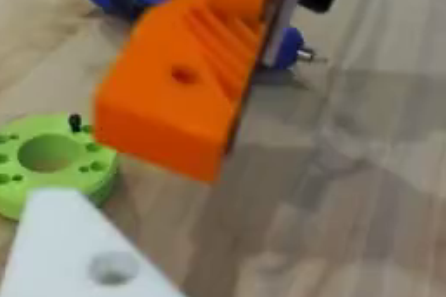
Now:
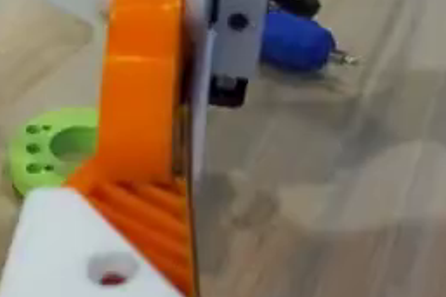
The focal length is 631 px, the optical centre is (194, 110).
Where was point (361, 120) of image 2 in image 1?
[331, 117]
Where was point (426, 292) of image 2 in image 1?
[400, 287]
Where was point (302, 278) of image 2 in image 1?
[278, 279]
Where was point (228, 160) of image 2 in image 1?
hidden
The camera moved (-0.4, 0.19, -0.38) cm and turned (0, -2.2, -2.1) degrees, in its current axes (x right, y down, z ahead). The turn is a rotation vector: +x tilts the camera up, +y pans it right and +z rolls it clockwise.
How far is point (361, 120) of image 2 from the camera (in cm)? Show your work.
In image 1: (331, 117)
Lens distortion: small
With the camera's turn undone = (331, 117) rotated by (0, 2.2, 2.1) degrees = (356, 123)
Shift in x = 356 − 361 = -5 px, too small to triangulate
Depth ≈ 48.6 cm
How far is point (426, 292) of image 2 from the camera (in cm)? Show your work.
In image 1: (400, 287)
Lens distortion: small
With the camera's turn undone = (400, 287) rotated by (0, 2.2, 2.1) degrees = (420, 297)
Shift in x = 420 − 426 = -6 px, too small to triangulate
Depth ≈ 35.7 cm
